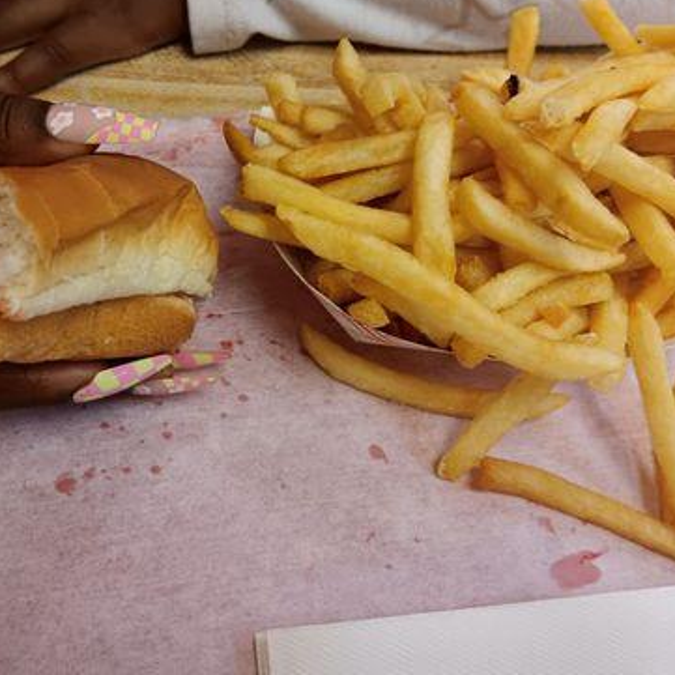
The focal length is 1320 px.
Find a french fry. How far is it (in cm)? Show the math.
Location: (445, 300)
Opposite edges: (277, 210), (595, 374)
Apparent size = sqrt((595 - 277)**2 + (374 - 210)**2) = 358 px
True size ~ 8.7 cm
Depth = focal length * true size / apparent size = 1320 * 8.7 / 358 = 32.1 cm
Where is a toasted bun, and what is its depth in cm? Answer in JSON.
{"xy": [66, 227], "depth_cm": 31.7}
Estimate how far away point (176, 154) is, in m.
0.445
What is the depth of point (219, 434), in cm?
37.6
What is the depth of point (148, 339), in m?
0.358
